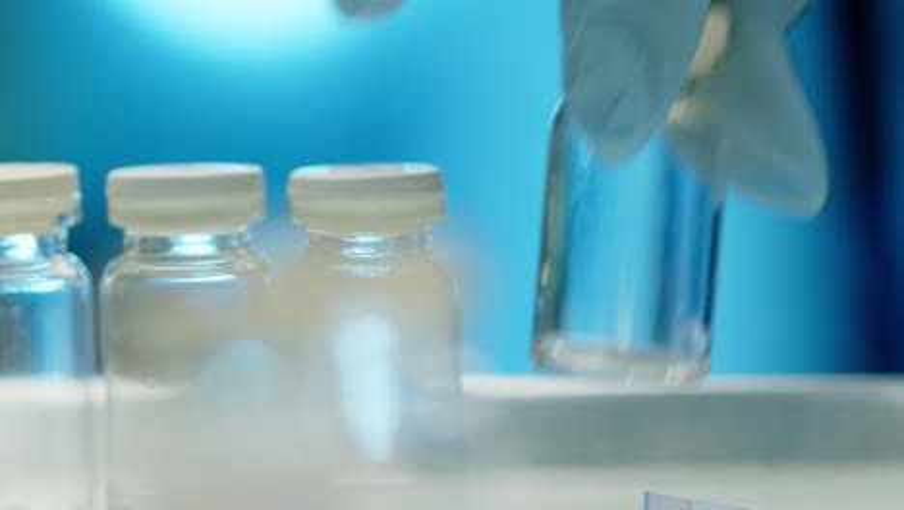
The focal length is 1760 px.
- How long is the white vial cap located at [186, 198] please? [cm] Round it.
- 2 centimeters.
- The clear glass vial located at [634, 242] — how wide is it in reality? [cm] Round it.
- 2 centimeters.
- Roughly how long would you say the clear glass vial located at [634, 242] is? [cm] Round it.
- 5 centimeters.
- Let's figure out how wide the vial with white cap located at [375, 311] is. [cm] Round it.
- 2 centimeters.
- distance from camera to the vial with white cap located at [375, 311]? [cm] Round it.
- 24 centimeters.
